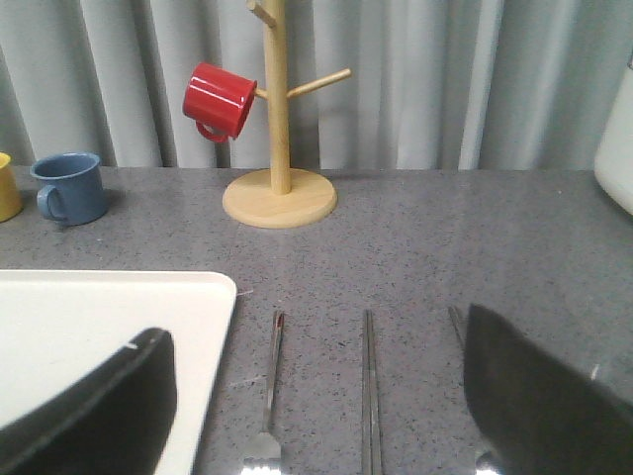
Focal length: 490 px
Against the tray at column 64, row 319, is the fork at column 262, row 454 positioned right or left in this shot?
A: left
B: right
B
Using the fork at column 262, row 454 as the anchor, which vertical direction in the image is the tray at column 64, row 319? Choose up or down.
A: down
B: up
B
